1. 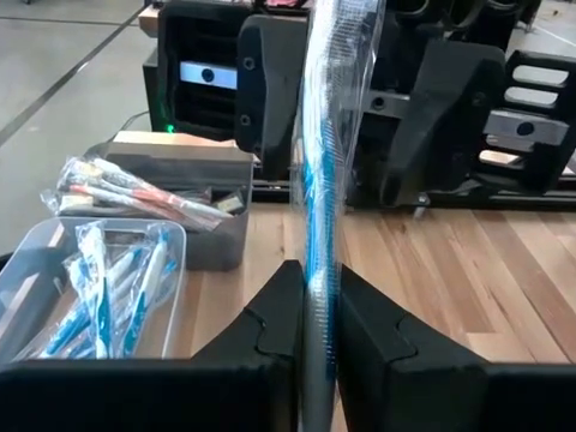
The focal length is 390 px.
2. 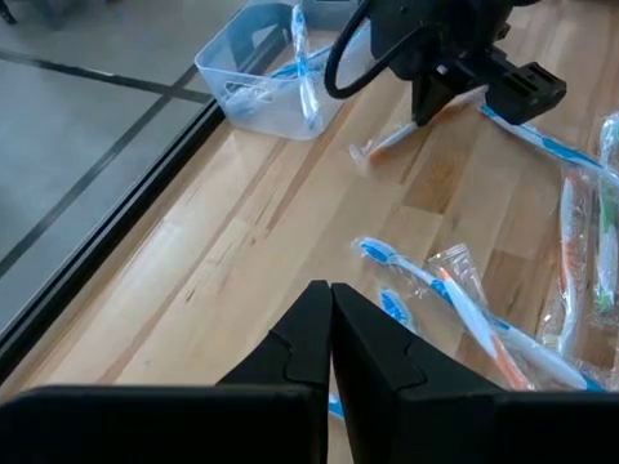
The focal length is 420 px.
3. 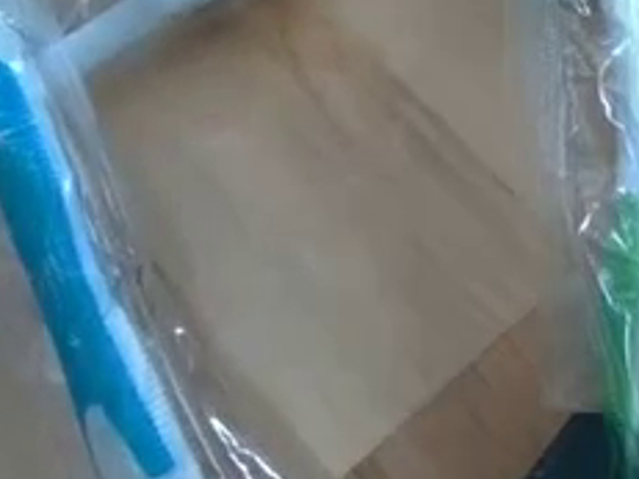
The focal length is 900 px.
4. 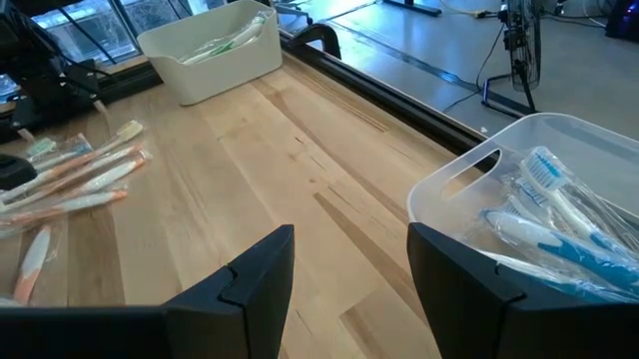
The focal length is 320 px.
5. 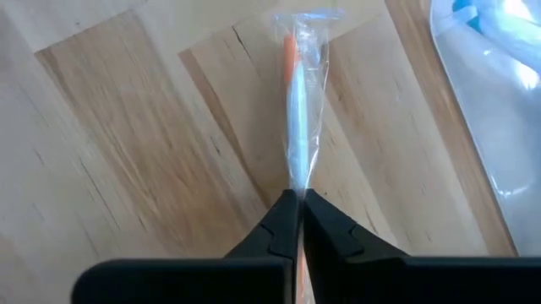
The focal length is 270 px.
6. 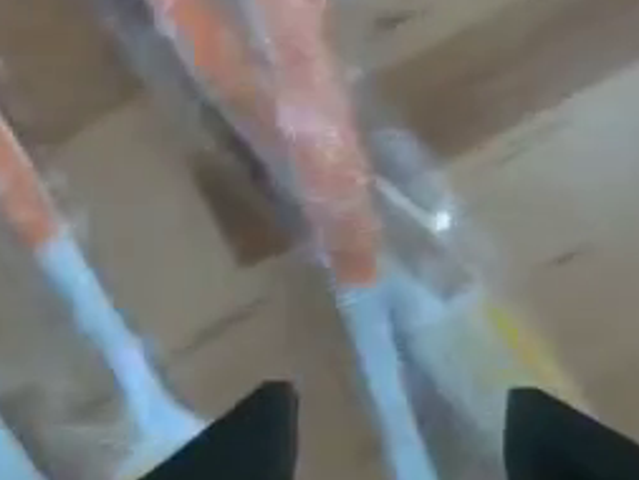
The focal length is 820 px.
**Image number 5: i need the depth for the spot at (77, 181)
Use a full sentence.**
Looking through the camera, the spot at (77, 181) is about 4.0 inches away.

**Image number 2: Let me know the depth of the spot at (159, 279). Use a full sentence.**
Relative to the camera, the spot at (159, 279) sits at a depth of 14.6 inches.

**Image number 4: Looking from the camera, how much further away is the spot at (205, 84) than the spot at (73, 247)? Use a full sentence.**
From the viewpoint, the spot at (205, 84) is farther than the spot at (73, 247) by approximately 6.4 inches.

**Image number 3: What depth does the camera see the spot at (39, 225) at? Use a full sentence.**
The spot at (39, 225) has a depth from the camera of 4.8 inches.

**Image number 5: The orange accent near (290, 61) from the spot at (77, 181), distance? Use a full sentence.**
The segment joining the orange accent near (290, 61) and the spot at (77, 181) has a length of 3.7 inches.

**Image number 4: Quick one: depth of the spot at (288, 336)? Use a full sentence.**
The camera sees the spot at (288, 336) at a depth of 8.6 inches.

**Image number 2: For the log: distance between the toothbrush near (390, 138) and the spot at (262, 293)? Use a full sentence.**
In the real scene, the toothbrush near (390, 138) and the spot at (262, 293) are separated by 7.8 inches, point to point.

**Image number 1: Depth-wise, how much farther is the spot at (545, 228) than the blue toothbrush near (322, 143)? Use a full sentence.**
The range offset of the spot at (545, 228) beyond the blue toothbrush near (322, 143) is 16.9 inches.

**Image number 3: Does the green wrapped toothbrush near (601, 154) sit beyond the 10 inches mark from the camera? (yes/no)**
no

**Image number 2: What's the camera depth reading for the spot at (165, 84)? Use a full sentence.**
From the lens, the spot at (165, 84) is about 87.7 inches away.

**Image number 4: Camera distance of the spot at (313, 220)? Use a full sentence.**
Seen from the camera, the spot at (313, 220) lies at a depth of 11.4 inches.

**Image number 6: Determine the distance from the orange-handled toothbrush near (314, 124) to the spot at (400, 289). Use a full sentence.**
The straight-line distance between the orange-handled toothbrush near (314, 124) and the spot at (400, 289) is 1.2 inches.

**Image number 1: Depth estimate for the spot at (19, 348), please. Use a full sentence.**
The range from the camera to the spot at (19, 348) is 11.8 inches.

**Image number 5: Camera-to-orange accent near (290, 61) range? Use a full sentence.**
The depth at the orange accent near (290, 61) is 4.4 inches.

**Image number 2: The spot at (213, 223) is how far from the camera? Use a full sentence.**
The spot at (213, 223) lies at roughly 15.7 inches from the camera.

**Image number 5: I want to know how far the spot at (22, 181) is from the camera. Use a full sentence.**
The spot at (22, 181) lies at roughly 3.8 inches from the camera.

